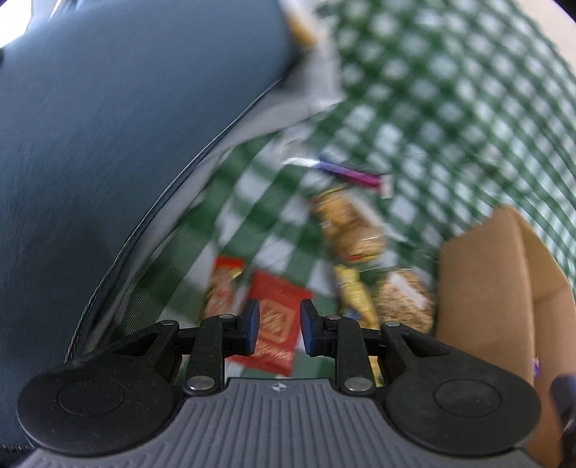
Q1. Which is the far one, pixel (74, 166) or pixel (494, 178)?
[A] pixel (74, 166) [B] pixel (494, 178)
A1. [B] pixel (494, 178)

Q2. Report the depth difference of pixel (300, 197) with respect to pixel (224, 233).
[A] 5.2 cm [B] 8.7 cm
A2. [A] 5.2 cm

Q3. Please report the distance between the lens and pixel (262, 32).
[A] 32.0 cm [B] 21.8 cm
A3. [B] 21.8 cm

Q4. Could you estimate how far pixel (259, 234) is from the camera?
[A] 26.1 cm [B] 38.4 cm
A4. [A] 26.1 cm

Q5. In this picture, how far from the camera is pixel (234, 126)?
[A] 28.2 cm [B] 14.8 cm
A5. [A] 28.2 cm

